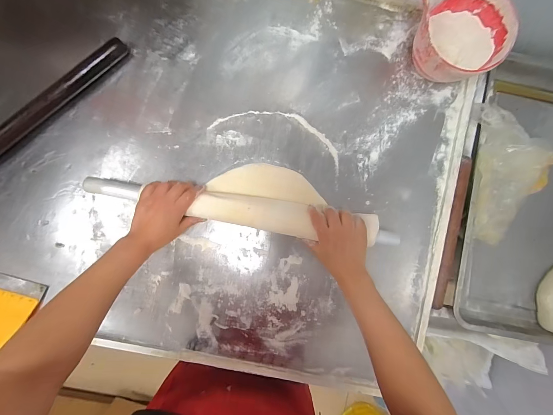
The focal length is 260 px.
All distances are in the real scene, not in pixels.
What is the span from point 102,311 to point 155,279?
0.468ft

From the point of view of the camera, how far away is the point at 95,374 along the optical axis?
1.162 m

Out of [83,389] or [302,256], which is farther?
[83,389]

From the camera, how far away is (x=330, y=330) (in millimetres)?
516

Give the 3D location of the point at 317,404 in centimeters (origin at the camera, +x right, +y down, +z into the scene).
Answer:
(20.1, 97.4, 126.3)

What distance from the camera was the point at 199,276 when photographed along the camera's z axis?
1.668 feet

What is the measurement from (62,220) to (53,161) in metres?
0.117

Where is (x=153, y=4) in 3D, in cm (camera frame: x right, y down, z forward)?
(-23.5, -38.7, 49.1)

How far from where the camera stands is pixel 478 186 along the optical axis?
524mm

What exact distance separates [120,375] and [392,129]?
1.500m

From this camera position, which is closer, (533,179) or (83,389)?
(533,179)

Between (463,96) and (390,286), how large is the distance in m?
0.406

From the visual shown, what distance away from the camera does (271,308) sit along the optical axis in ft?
1.675

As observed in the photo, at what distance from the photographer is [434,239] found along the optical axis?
515 millimetres

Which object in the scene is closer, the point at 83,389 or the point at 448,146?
the point at 448,146

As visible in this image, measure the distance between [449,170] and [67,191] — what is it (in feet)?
2.482

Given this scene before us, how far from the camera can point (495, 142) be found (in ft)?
1.714

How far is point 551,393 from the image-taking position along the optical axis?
0.689 m

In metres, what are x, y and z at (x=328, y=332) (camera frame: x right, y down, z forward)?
(0.105, 0.251, 0.515)

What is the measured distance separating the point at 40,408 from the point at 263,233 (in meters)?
0.363

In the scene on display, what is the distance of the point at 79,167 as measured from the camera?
19.70 inches
